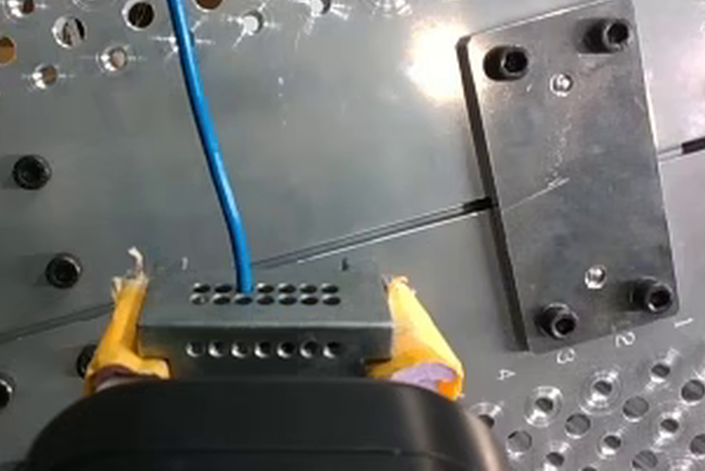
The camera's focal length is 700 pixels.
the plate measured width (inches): 2.0
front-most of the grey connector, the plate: grey connector
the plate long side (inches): 4.0
